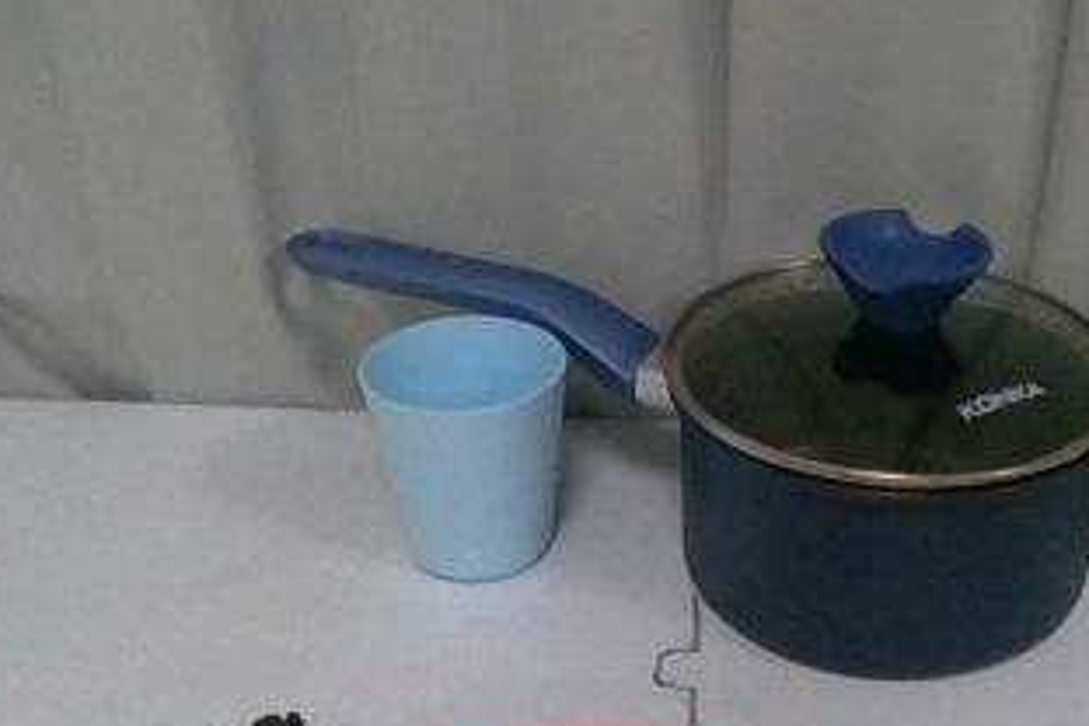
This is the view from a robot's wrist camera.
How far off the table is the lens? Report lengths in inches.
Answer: 13.2 in.
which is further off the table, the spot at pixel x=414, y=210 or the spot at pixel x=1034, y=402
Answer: The spot at pixel x=414, y=210.
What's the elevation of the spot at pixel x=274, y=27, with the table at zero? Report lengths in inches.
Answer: 7.5 in.
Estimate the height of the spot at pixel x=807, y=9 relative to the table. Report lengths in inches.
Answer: 8.1 in.
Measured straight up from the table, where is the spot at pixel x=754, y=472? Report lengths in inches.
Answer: 3.3 in.
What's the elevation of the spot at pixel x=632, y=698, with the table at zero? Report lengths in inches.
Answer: 0.0 in.
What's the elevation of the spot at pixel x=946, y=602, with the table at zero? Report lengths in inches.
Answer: 1.5 in.
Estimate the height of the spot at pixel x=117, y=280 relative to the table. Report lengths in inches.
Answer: 3.1 in.
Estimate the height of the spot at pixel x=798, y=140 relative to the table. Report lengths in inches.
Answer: 6.0 in.
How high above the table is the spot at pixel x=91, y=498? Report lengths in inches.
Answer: 0.0 in.
